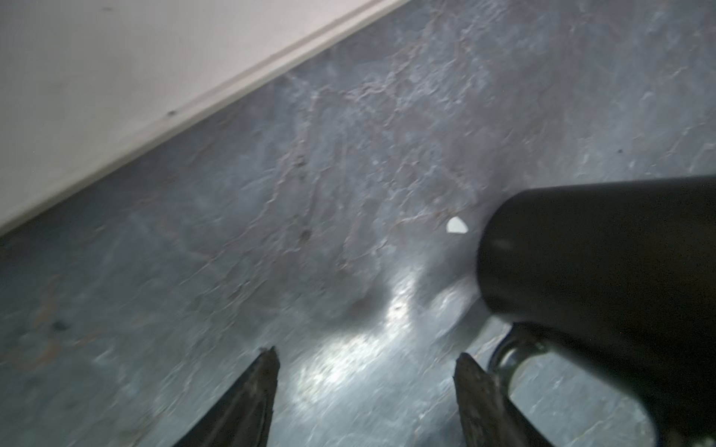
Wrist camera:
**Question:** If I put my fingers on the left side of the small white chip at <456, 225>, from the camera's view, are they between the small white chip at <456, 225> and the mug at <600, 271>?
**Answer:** no

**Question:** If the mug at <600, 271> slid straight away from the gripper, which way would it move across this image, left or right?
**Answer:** right

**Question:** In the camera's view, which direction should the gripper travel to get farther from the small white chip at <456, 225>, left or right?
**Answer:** left

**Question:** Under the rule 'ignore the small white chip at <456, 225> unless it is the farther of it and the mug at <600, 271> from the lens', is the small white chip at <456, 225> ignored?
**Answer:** no

